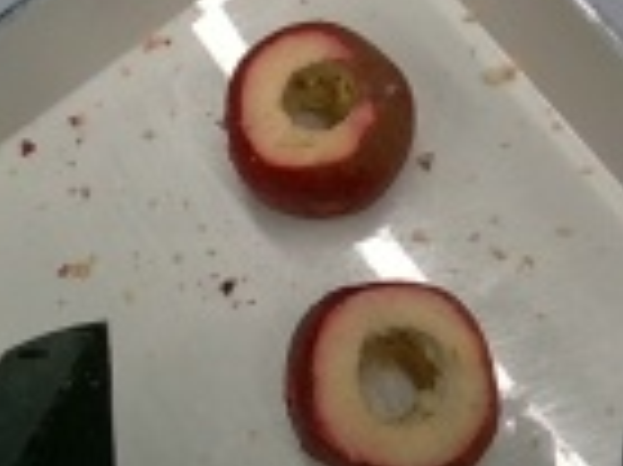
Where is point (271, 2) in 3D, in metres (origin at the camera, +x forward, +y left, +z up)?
(0.171, 0.007, 0.039)

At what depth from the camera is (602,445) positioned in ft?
0.475

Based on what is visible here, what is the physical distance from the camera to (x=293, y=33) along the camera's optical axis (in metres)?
0.148

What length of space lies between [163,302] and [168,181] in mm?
21

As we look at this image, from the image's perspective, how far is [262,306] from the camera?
15.5 cm

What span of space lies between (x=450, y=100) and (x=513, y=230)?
24 mm

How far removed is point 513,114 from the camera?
161mm

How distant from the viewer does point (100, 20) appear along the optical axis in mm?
165

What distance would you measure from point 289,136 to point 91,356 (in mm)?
57

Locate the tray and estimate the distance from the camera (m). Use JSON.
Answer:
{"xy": [15, 78], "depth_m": 0.162}

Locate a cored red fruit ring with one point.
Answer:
[392,392]

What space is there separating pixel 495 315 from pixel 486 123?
1.26 inches

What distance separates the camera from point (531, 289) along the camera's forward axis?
15.2cm

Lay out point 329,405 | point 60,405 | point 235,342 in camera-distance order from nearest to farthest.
point 60,405, point 329,405, point 235,342

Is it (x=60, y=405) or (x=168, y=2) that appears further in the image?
(x=168, y=2)

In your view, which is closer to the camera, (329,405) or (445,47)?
(329,405)

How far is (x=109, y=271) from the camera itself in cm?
15.9

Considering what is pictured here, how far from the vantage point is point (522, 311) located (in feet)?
0.496

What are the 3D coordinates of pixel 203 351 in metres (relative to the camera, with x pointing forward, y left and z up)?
(0.154, 0.017, -0.019)
